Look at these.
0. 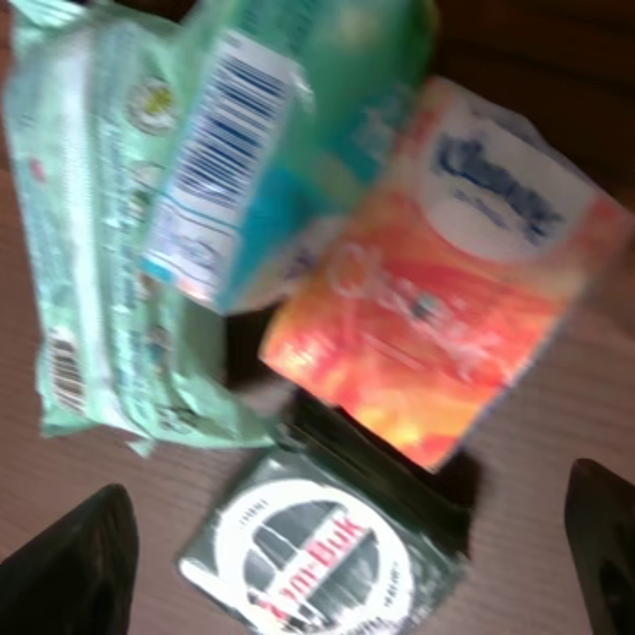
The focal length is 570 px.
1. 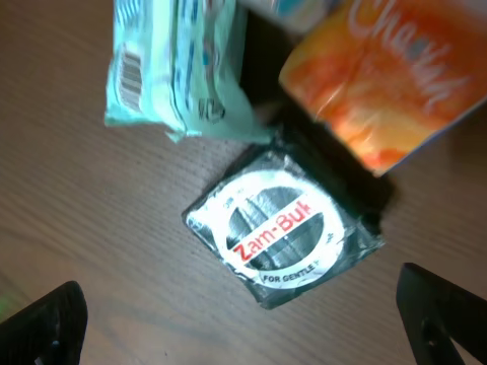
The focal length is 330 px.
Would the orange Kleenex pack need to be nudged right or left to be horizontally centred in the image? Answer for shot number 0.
left

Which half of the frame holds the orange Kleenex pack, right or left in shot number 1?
right

